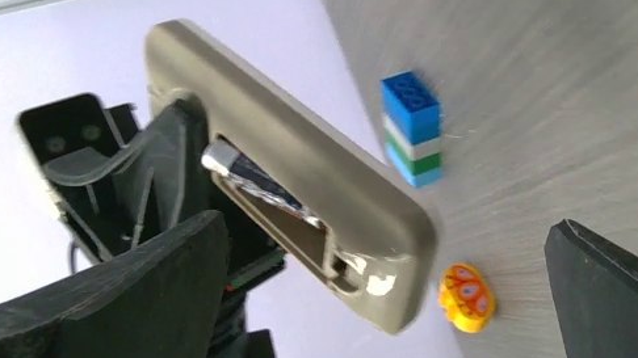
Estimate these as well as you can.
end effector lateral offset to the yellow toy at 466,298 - right by 6.9 cm
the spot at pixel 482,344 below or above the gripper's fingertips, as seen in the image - below
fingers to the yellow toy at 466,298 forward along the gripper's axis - 17.1 cm
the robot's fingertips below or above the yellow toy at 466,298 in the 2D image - above
